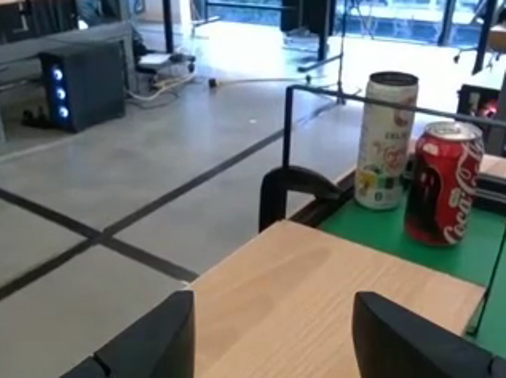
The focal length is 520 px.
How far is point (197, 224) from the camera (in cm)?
218.6
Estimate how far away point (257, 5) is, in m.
4.786
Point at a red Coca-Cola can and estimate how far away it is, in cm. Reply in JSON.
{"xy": [450, 145], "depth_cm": 52.8}
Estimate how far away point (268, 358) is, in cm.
36.7
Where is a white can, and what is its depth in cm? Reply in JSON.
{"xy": [387, 126], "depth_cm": 59.9}
